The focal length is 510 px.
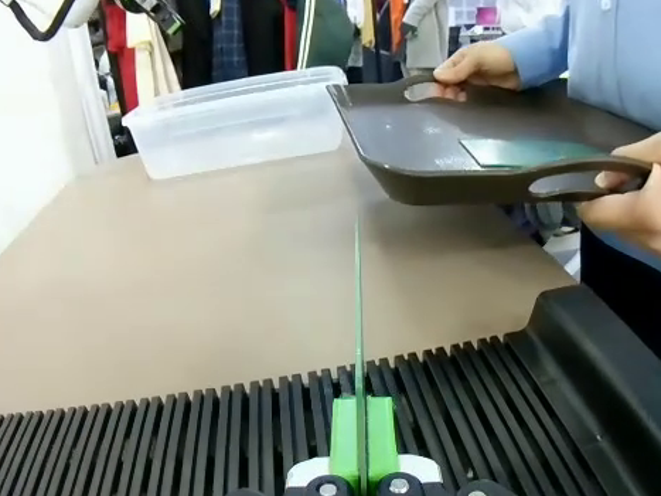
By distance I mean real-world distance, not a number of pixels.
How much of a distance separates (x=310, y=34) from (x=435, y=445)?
1.671 metres

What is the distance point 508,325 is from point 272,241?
242 millimetres

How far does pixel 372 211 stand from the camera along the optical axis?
0.512 meters

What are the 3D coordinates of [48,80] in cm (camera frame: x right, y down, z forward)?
(-98.6, -59.9, 154.5)

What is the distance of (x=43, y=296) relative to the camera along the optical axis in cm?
44.2

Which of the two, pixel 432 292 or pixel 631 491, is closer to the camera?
pixel 631 491

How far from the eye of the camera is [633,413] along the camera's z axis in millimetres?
181

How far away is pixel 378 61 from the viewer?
3145 millimetres

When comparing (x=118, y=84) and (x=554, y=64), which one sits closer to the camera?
(x=554, y=64)

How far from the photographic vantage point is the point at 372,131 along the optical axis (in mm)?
509

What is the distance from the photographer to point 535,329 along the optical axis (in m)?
0.268

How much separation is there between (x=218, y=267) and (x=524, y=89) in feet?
1.449

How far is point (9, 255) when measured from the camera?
1.858 feet

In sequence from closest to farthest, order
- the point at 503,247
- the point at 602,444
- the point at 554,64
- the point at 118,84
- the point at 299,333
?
1. the point at 602,444
2. the point at 299,333
3. the point at 503,247
4. the point at 554,64
5. the point at 118,84

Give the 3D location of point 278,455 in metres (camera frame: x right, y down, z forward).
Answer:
(-0.025, 0.096, 0.224)

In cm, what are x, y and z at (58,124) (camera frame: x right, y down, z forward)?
(-97.3, -45.6, 162.8)

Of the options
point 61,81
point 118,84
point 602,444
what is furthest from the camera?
point 118,84

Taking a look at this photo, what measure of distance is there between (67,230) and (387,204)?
408 mm

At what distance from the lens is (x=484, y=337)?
283 millimetres

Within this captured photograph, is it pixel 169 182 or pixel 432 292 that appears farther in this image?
pixel 169 182

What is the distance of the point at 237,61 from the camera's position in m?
1.733

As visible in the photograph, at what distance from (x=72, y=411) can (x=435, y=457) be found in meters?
0.203

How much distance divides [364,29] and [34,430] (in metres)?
3.520
